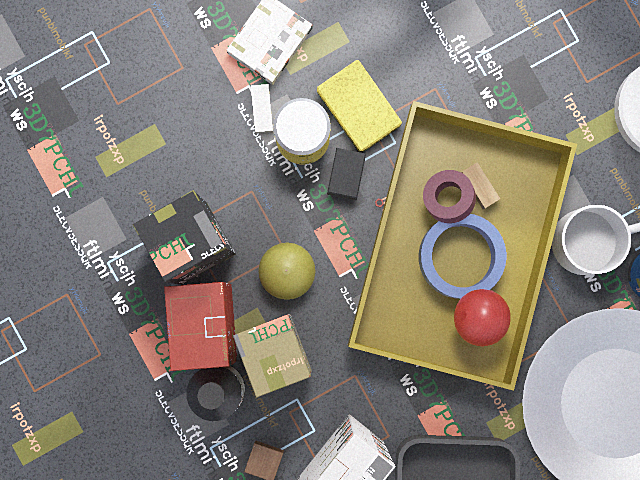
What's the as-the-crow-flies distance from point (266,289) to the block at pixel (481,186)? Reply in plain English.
From point (266,289) to the block at pixel (481,186) it is 29 centimetres.
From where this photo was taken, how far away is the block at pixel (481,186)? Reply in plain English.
From the lens, the block at pixel (481,186) is about 182 centimetres away.
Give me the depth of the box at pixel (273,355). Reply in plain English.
The distance between the camera and the box at pixel (273,355) comes out to 165 centimetres.
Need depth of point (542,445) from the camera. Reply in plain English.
The depth of point (542,445) is 181 centimetres.
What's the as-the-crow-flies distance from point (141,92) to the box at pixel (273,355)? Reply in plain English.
Between point (141,92) and the box at pixel (273,355), the distance is 41 centimetres.
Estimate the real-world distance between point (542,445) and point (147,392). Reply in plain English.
In the real scene, point (542,445) and point (147,392) are separated by 48 centimetres, point to point.
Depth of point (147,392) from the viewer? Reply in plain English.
The depth of point (147,392) is 183 centimetres.
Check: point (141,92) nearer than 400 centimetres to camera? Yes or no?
yes
